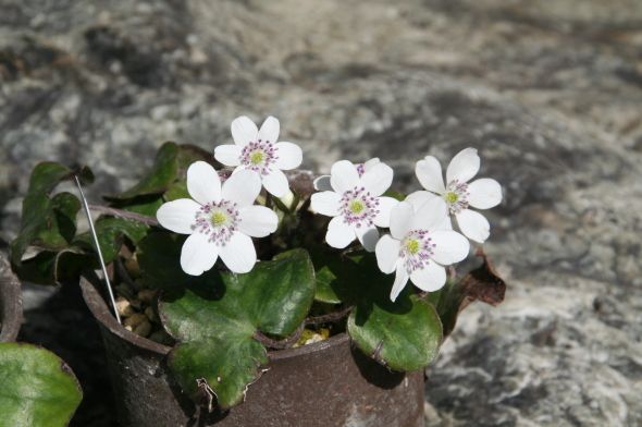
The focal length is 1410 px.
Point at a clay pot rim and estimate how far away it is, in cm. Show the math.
Position in the image: (164, 350)
Endpoints: (90, 310), (345, 341)
Size in the image = √((345 - 90)² + (341 - 310)²) = 257 px
True size ≈ 7.1 cm
Distance = focal length · true size / size in the image = 1410 · 7.1 / 257 = 39.0 cm
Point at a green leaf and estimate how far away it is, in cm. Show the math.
Position in the image: (234, 322)
Endpoints: (174, 374), (309, 258)
Size in the image = √((309 - 174)² + (374 - 258)²) = 178 px
True size ≈ 4.7 cm
Distance = focal length · true size / size in the image = 1410 · 4.7 / 178 = 37.2 cm
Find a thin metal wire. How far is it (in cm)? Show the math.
Position in the image: (98, 248)
Endpoints: (76, 175), (119, 322)
Size in the image = √((119 - 76)² + (322 - 175)²) = 153 px
True size ≈ 4.3 cm
Distance = focal length · true size / size in the image = 1410 · 4.3 / 153 = 39.6 cm
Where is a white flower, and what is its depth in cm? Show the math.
Position in the image: (218, 219)
Endpoints: (213, 168), (213, 265)
Size in the image = 265 - 168 = 97 px
True size ≈ 2.5 cm
Distance = focal length · true size / size in the image = 1410 · 2.5 / 97 = 36.3 cm
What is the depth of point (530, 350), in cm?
48.3
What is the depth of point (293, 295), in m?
0.374
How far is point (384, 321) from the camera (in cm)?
38.2
